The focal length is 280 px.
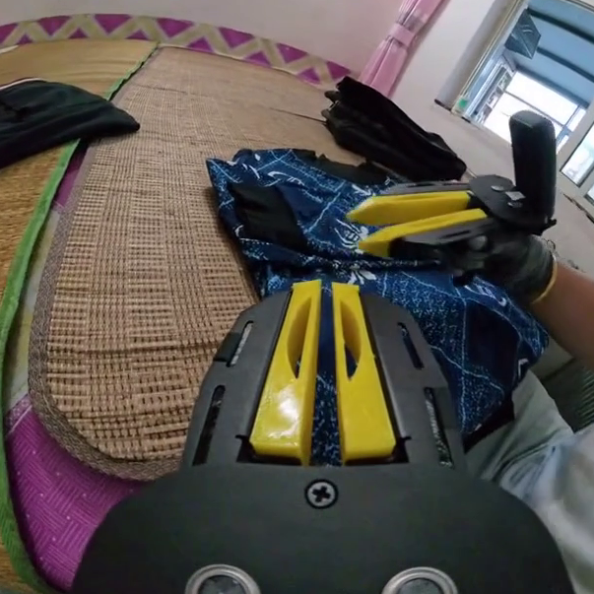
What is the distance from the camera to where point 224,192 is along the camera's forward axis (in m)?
0.369

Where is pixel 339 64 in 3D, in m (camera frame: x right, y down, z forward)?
(0.319, -2.063, 1.913)

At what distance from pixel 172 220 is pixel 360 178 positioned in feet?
1.494

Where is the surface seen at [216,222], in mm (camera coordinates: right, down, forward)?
(-111, -100, 360)

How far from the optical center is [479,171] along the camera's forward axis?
142.0 cm

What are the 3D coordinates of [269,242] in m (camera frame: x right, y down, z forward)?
(-0.035, -0.066, 0.338)

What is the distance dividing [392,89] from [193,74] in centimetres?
181.9

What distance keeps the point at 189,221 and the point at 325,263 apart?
0.187 meters

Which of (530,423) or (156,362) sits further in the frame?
(530,423)

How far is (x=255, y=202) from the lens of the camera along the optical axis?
1.211ft

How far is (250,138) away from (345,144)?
1.095 ft

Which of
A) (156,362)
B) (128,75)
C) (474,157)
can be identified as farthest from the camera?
(474,157)

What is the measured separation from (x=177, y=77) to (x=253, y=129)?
56.5 cm

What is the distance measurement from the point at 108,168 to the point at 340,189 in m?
0.429

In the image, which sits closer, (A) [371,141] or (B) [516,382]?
(B) [516,382]

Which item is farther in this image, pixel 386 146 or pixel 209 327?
pixel 386 146

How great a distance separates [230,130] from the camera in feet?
1.904

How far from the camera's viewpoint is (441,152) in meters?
0.735

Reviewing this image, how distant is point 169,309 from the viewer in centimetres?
25.4

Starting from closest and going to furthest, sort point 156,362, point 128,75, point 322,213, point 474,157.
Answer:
point 156,362 → point 322,213 → point 128,75 → point 474,157

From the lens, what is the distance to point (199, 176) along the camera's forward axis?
0.416 meters

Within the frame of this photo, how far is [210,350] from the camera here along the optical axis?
0.799ft

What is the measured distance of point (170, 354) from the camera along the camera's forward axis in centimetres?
22.7
